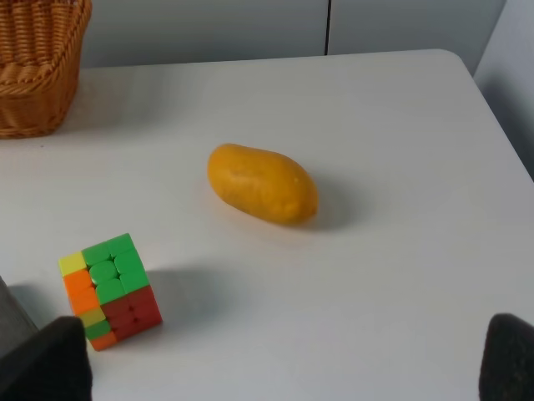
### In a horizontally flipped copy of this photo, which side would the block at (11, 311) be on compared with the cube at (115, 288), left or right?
Right.

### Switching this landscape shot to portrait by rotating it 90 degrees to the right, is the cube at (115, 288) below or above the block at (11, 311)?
Below.

